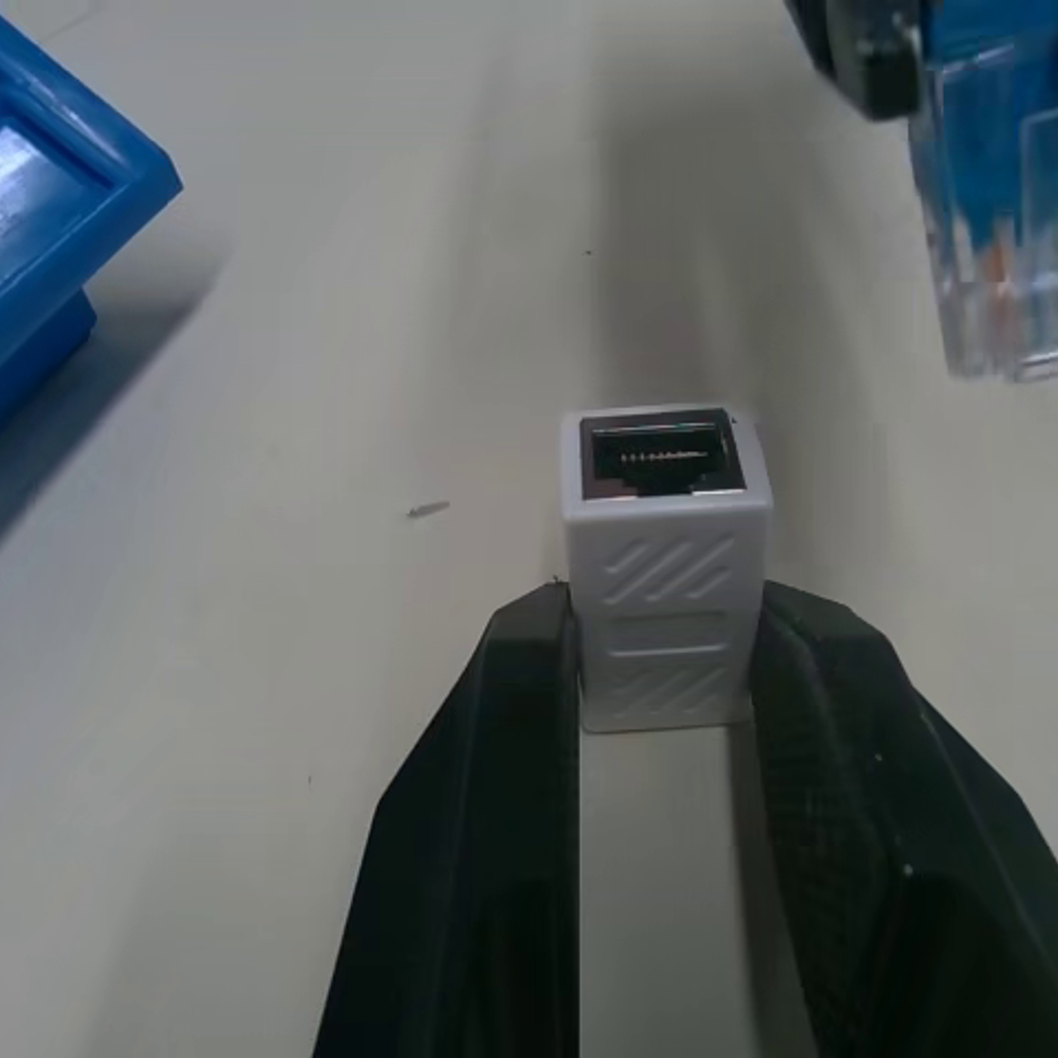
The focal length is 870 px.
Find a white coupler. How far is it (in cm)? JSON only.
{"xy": [657, 563], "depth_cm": 8.7}
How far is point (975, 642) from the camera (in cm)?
10.7
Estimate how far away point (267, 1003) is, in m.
0.087
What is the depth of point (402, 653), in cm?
11.4
